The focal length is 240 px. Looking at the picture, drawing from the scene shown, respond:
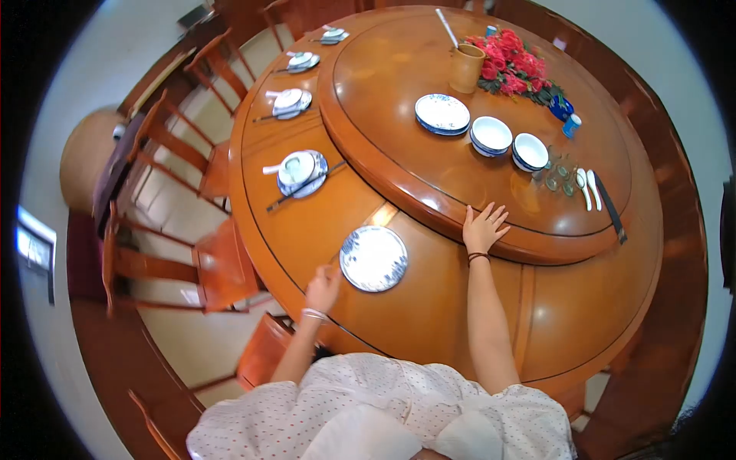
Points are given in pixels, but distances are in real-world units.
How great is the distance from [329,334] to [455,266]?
0.35 meters

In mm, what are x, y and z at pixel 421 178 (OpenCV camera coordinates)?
(103, -142, 571)

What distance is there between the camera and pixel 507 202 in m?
0.54

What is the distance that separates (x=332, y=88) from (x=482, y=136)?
52.3cm

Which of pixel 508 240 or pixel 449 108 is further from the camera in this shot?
pixel 449 108

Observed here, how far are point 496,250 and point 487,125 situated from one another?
12.67 inches

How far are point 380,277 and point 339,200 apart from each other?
236mm

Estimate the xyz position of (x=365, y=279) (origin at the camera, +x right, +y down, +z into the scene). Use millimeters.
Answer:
(-36, 107, 559)

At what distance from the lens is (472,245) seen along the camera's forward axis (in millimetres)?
475

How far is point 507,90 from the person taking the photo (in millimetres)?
655

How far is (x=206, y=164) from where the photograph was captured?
1135 mm

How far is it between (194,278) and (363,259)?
1.01m

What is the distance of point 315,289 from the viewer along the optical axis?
1.486 ft

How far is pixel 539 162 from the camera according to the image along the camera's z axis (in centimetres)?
51.3

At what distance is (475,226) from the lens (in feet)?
1.64

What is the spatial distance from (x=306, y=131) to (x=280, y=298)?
59.2 cm

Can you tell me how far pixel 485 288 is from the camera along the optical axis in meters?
0.38

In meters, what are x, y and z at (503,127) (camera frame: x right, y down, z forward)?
(0.323, -0.285, 0.513)

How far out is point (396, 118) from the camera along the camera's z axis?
632mm
